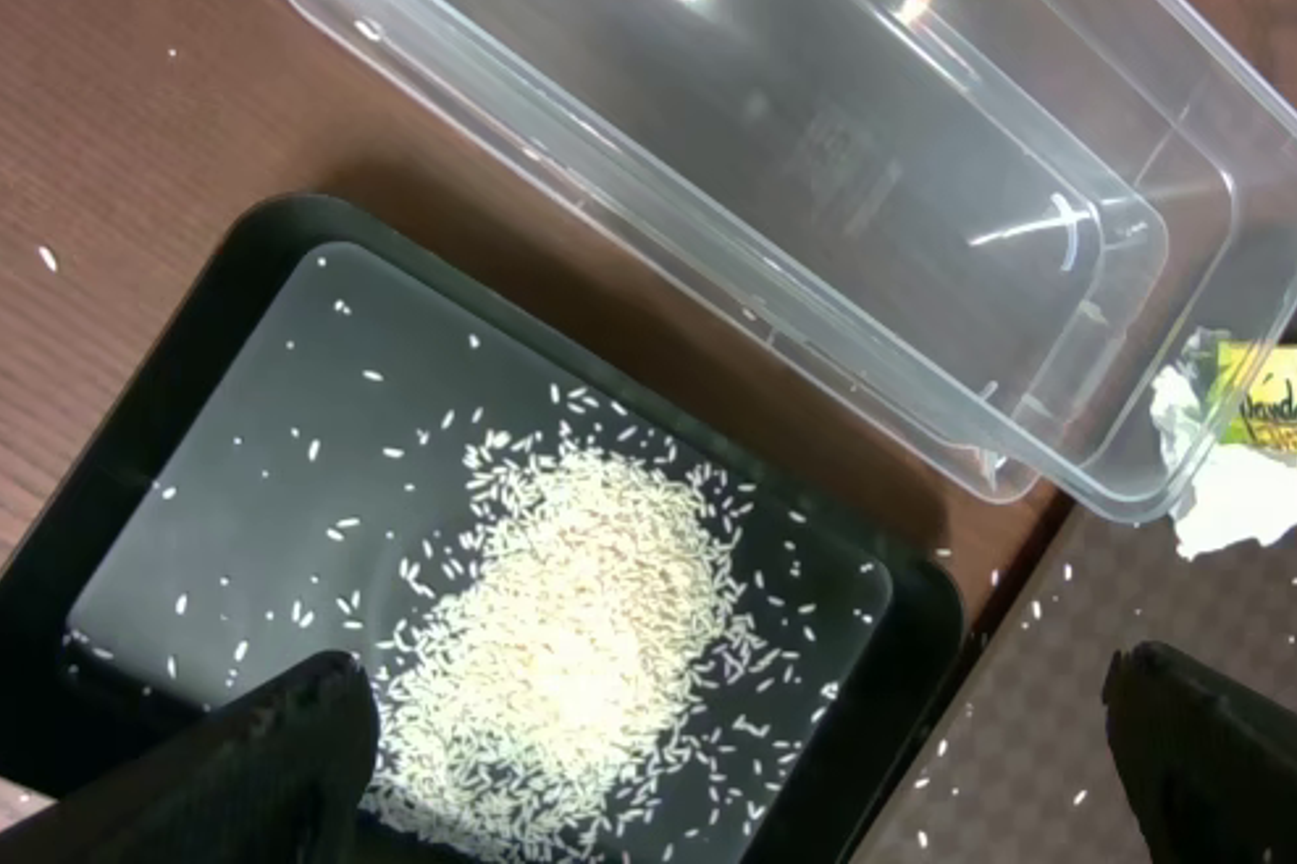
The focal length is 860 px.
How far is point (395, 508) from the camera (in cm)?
28.9
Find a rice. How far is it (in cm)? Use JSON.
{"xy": [584, 615], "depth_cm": 30.7}
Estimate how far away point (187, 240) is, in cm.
27.3
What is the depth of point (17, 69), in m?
0.259
